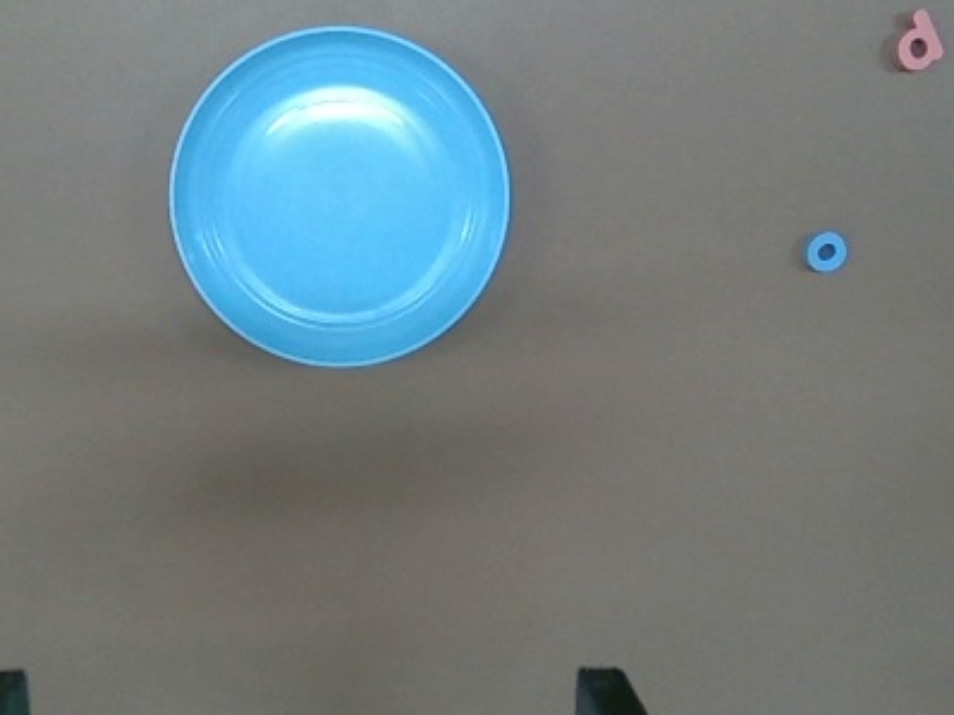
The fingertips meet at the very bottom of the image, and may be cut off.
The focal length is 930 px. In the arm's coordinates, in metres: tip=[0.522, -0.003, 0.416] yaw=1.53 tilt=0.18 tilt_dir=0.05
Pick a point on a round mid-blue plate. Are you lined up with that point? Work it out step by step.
Round mid-blue plate: at (338, 173)
Where the gripper would land: (333, 257)
Error right in the picture ≈ 0.005 m
Error up in the picture ≈ 0.050 m
Picture right, in the arm's axes = (cos(yaw), sin(yaw)) = (cos(1.53), sin(1.53)) = (0.041, 0.999)
Picture up, in the arm's axes = (-sin(yaw), cos(yaw)) = (-0.999, 0.041)
Move = error right · picture right + error up · picture up = 0.005 · (0.041, 0.999) + 0.050 · (-0.999, 0.041) = (-0.050, 0.007) m
Goal = tip + move = (0.522, -0.003) + (-0.050, 0.007) = (0.472, 0.004) m
Length of the move = √((-0.050)² + 0.007²) = 0.050 m
Lined up (within 0.02 m)? 0.050 ≥ 0.02, so no
